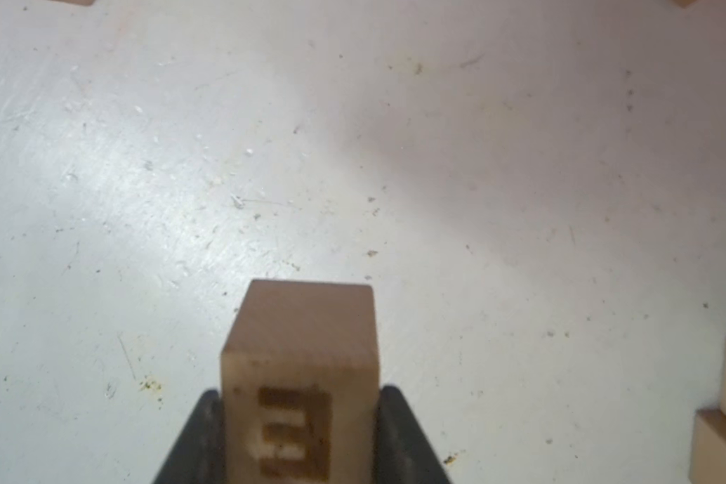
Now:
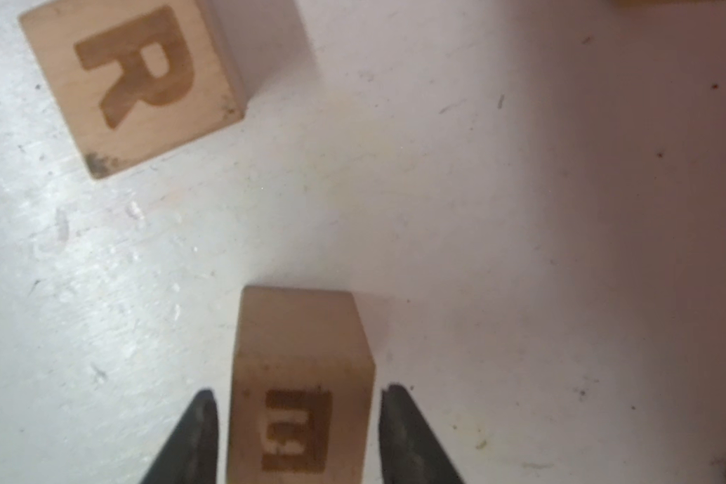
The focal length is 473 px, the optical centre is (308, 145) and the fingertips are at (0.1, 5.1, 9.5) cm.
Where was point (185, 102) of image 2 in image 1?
out of view
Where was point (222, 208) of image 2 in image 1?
[154, 14]
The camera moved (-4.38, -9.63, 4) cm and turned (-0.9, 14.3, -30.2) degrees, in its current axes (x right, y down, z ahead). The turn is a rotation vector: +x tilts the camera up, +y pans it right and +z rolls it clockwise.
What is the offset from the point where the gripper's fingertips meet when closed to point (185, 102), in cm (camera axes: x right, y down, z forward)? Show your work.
Same point in image 1: out of view, so can't triangulate
Depth by eye: about 8.4 cm
Right of the camera = (x - centre x) * depth / focal length = (185 - 308) * 8.4 / 473 = -2.2 cm
Down from the camera = (y - centre y) * depth / focal length = (102 - 145) * 8.4 / 473 = -0.8 cm
From the fingertips = (right, down, depth) - fingertips = (-2.2, -0.8, 8.4) - (0.1, 5.1, 9.5) = (-2.3, -5.9, -1.1) cm
Between the fingers? no
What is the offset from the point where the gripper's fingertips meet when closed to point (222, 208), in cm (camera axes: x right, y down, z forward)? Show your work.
Same point in image 1: (154, 14)
Lens distortion: small
Corrected for the turn = (154, 14) rotated by (0.9, -14.3, 30.2) degrees = (117, -106)
Parallax in y = -106 - 208 = -314 px
Pixels from centre = -106 - 145 = -251 px
Depth = (focal length * move down - pixels from centre * move ahead) / parallax = (473 * (-9.63) - (-251) * 4) / (-314) = (-4554.99 - (-1004)) / (-314) = -3550.99 / (-314) = 11.3 cm
Right of the camera = (x - centre x) * depth / focal length = (222 - 308) * 11.3 / 473 = -2.1 cm
Down from the camera = (y - centre y) * depth / focal length = (208 - 145) * 11.3 / 473 = 1.5 cm
From the fingertips = (right, down, depth) - fingertips = (-2.1, 1.5, 11.3) - (0.1, 5.1, 9.5) = (-2.2, -3.6, 1.8) cm
Between the fingers? no
